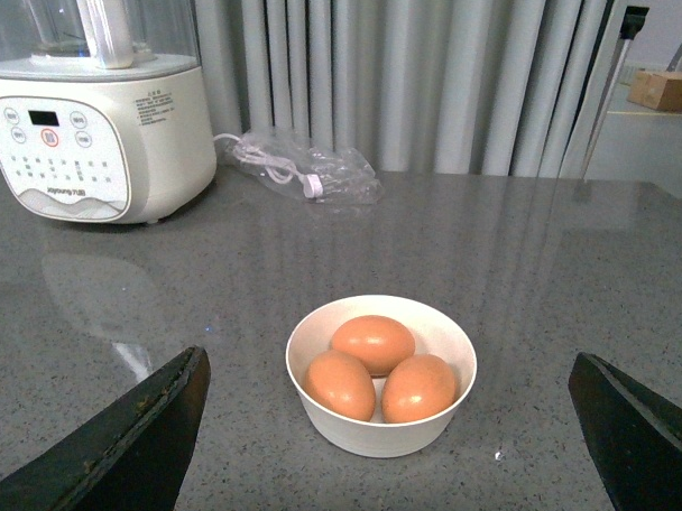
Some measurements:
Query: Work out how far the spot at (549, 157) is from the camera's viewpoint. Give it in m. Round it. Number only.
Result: 0.70
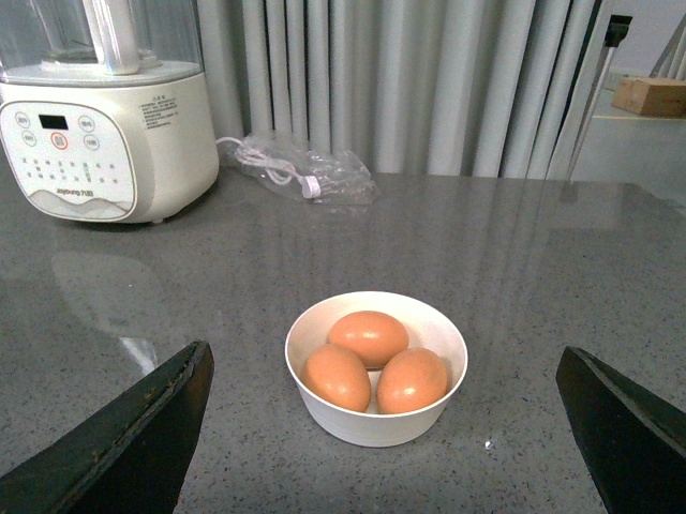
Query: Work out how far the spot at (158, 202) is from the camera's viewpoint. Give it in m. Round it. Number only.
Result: 0.50
